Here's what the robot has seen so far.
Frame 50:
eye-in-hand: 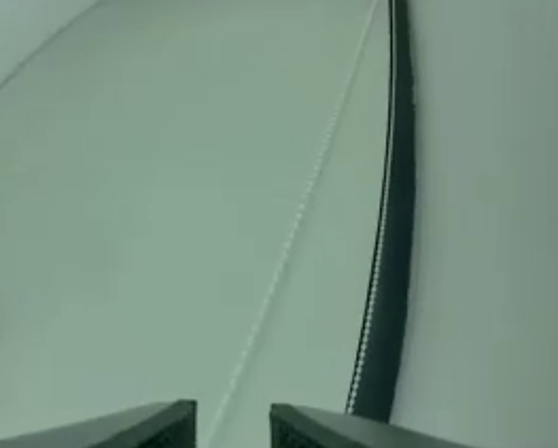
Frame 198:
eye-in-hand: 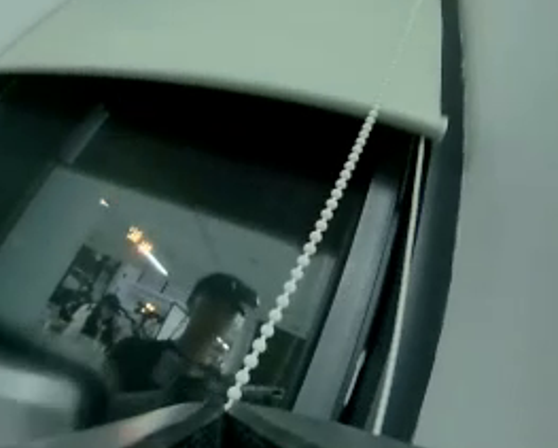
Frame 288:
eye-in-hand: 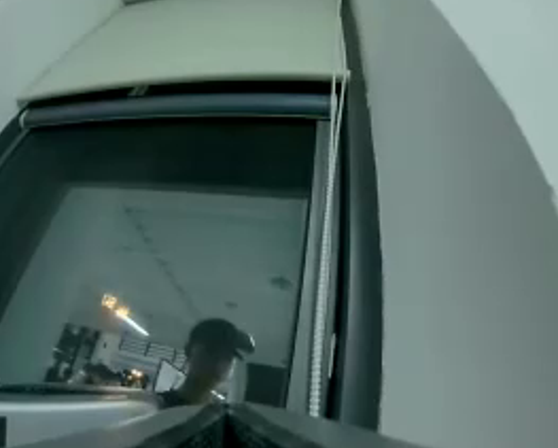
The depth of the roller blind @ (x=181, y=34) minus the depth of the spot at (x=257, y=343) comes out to 32 centimeters.
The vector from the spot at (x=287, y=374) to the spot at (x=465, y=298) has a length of 22 centimeters.
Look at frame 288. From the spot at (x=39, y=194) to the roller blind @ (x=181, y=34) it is 48 centimeters.
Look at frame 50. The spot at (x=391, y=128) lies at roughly 39 centimeters from the camera.
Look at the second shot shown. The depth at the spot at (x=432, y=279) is 26 centimeters.
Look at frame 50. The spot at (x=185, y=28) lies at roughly 53 centimeters from the camera.
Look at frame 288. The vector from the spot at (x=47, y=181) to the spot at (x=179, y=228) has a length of 30 centimeters.
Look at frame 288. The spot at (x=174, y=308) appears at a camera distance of 38 centimeters.
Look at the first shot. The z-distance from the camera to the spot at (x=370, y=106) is 41 centimeters.
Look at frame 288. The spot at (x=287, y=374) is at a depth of 33 centimeters.
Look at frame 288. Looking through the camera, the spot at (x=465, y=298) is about 17 centimeters away.
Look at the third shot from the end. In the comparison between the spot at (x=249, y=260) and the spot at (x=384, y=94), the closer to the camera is the spot at (x=249, y=260).
